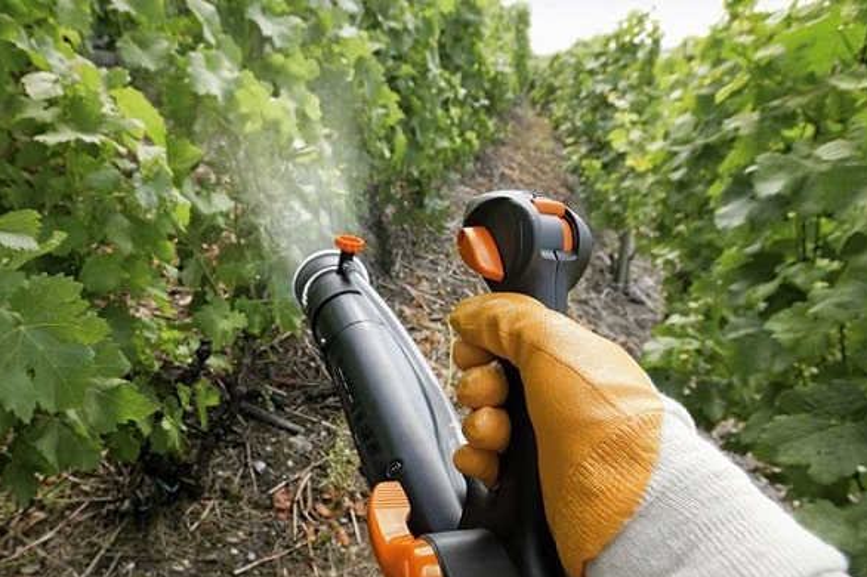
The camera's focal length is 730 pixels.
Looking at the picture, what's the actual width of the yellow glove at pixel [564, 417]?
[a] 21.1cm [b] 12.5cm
b
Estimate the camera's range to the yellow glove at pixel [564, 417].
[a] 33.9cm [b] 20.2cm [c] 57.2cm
a
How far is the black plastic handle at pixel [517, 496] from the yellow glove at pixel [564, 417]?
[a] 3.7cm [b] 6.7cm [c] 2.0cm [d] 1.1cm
b
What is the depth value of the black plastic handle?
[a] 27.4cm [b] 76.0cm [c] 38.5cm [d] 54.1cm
c
